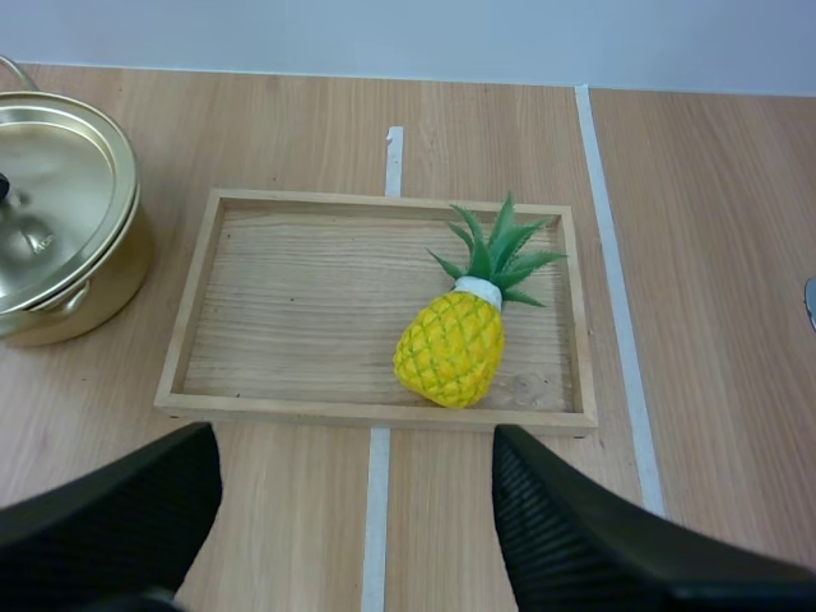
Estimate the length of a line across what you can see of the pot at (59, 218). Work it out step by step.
Physical size ≈ 15.6 cm
Edges: (76, 100), (76, 337)
Apparent size = 337 - 100 = 237 px
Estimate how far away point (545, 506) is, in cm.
8.2
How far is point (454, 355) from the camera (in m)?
0.265
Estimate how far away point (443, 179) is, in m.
0.396
